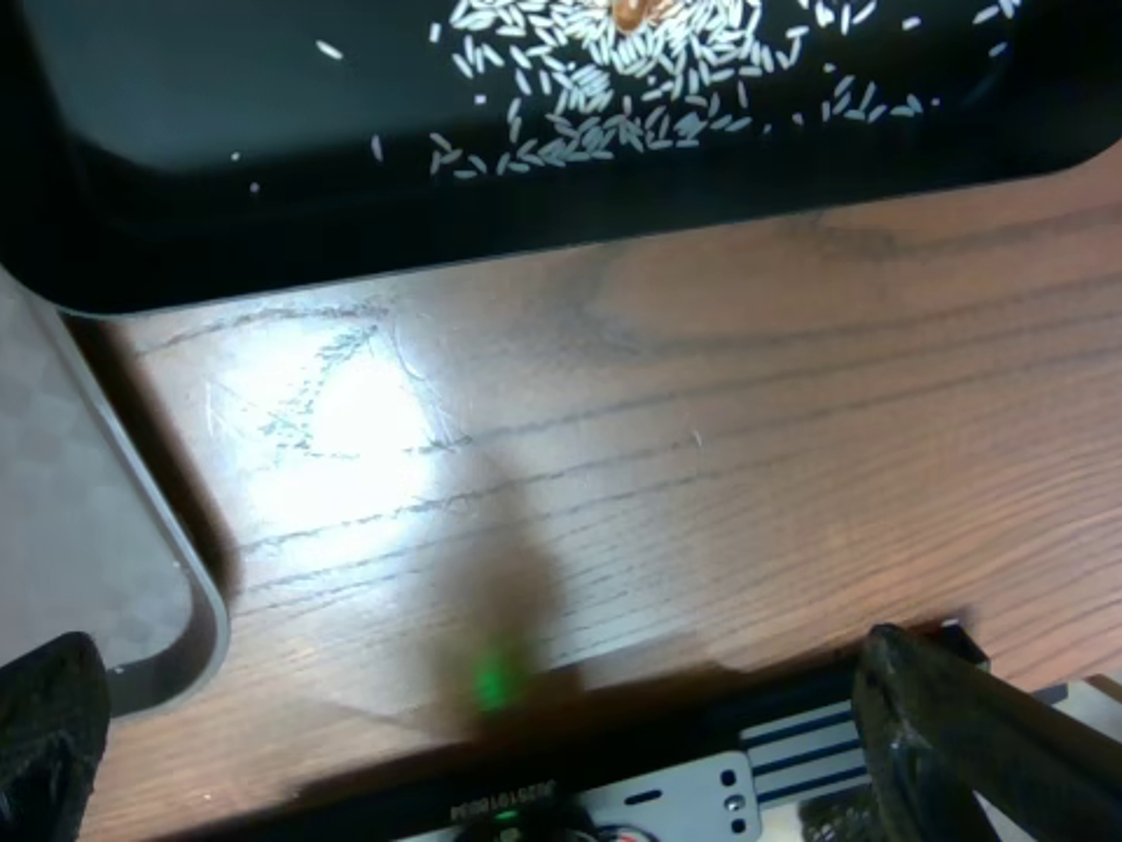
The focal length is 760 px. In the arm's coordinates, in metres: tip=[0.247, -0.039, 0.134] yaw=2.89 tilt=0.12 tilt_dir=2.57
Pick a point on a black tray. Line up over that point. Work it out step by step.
Black tray: pixel (94, 97)
Going straight down, the gripper lands at: (414, 312)
Offset right in the picture ~ -0.078 m
Offset up in the picture ~ 0.060 m
Picture right, in the arm's axes = (cos(yaw), sin(yaw)) = (cos(2.89), sin(2.89)) = (-0.969, 0.249)
Picture up, in the arm's axes = (-sin(yaw), cos(yaw)) = (-0.249, -0.969)
Move = offset right * picture right + offset up * picture up = -0.078 * (-0.969, 0.249) + 0.060 * (-0.249, -0.969) = (0.061, -0.078) m
Goal = tip + move = (0.247, -0.039) + (0.061, -0.078) = (0.308, -0.117) m
Distance to move = sqrt(0.061**2 + (-0.078)**2) = 0.099 m
Lined up already (within 0.02 m)? 0.099 >= 0.02, so no
